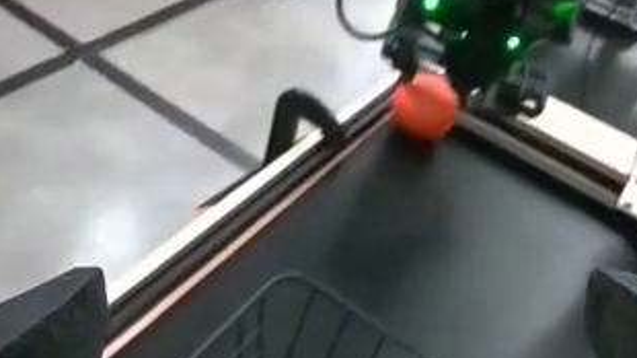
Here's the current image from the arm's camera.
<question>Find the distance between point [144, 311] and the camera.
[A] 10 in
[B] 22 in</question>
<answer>B</answer>
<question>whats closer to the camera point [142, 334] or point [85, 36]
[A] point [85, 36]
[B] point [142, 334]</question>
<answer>B</answer>
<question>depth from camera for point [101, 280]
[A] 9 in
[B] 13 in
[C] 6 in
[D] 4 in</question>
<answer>D</answer>
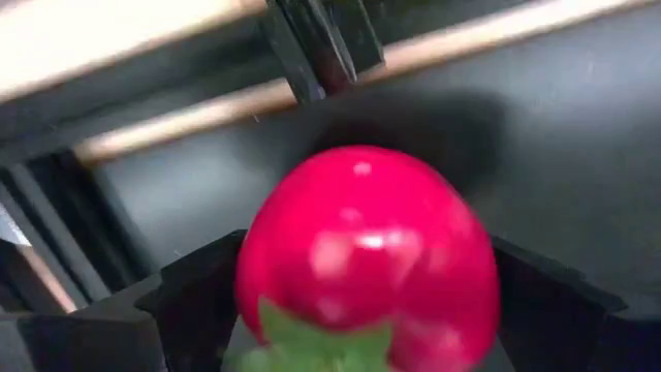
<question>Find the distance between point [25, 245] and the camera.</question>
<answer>5 in</answer>
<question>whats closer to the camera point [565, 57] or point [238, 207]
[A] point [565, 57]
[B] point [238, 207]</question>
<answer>A</answer>
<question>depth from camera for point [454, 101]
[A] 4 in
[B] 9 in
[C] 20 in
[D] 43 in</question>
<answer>A</answer>
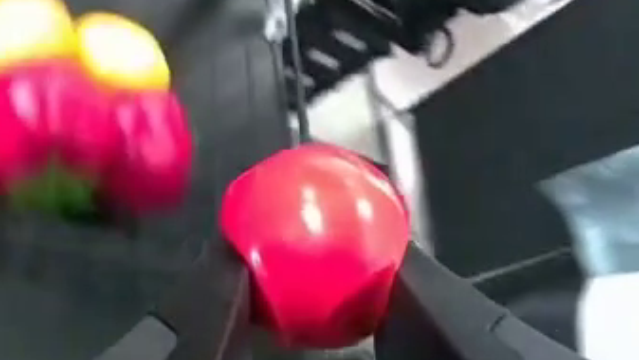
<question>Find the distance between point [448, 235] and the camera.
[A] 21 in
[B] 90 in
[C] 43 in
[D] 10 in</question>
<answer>B</answer>
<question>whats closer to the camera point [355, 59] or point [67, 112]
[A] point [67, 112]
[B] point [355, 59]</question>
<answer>A</answer>
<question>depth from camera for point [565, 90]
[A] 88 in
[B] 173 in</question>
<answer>A</answer>
